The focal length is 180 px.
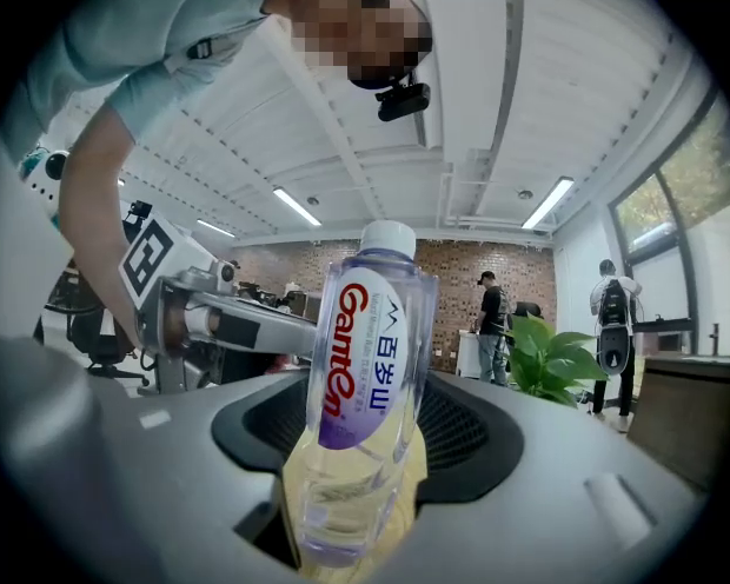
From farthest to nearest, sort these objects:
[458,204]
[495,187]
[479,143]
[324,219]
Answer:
[324,219] > [458,204] > [495,187] > [479,143]

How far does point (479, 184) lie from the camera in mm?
2056

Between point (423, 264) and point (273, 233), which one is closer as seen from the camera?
point (423, 264)

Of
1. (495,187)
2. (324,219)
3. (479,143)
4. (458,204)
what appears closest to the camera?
(479,143)

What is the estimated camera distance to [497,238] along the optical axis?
2.711m

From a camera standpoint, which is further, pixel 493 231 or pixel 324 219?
pixel 324 219

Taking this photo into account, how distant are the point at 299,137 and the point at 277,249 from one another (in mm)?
3211

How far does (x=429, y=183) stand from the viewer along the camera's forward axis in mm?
2279

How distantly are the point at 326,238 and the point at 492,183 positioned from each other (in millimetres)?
3305

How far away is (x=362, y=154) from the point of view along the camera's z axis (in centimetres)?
196.9

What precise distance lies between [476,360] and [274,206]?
185.09 inches

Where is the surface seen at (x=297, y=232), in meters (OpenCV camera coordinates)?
(-1.730, -1.518, 4.260)

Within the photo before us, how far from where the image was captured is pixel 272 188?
9.084ft

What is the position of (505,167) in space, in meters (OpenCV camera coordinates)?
(1.753, -1.544, 1.590)

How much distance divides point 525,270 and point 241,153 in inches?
197.58

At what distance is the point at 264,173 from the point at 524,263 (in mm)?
4765

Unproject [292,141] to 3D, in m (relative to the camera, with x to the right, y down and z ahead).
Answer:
(-0.933, -1.930, 1.786)

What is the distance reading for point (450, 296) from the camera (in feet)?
9.524

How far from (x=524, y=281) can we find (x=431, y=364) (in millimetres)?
2202

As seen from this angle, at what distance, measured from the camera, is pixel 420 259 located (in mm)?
3172

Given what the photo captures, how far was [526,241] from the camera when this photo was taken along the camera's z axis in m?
2.518

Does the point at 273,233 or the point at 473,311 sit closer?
the point at 473,311

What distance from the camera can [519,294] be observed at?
2505 mm
